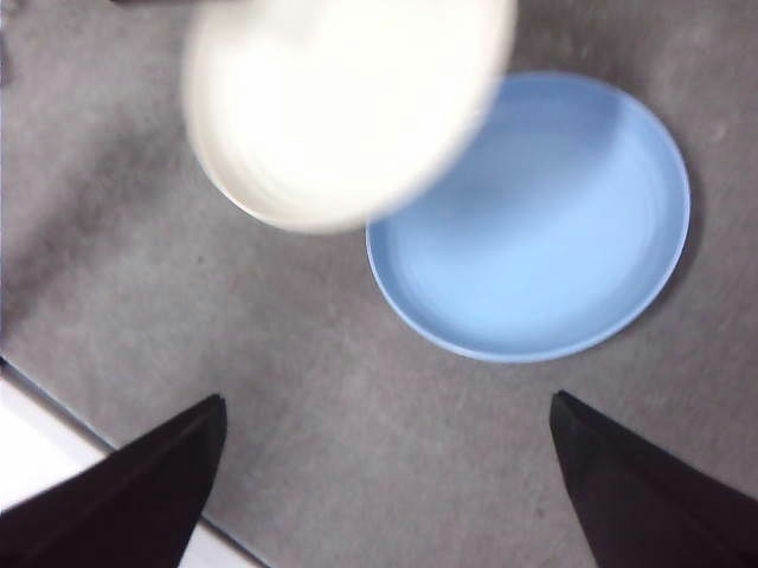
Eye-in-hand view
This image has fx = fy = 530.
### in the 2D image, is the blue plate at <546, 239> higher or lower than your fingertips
higher

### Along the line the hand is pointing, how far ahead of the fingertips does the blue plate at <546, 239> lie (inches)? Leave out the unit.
9.0

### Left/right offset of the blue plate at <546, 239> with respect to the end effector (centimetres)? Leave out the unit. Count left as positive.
-10.2

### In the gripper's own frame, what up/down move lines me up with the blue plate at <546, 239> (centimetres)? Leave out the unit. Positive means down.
2.8

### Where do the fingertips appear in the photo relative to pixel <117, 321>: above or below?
below

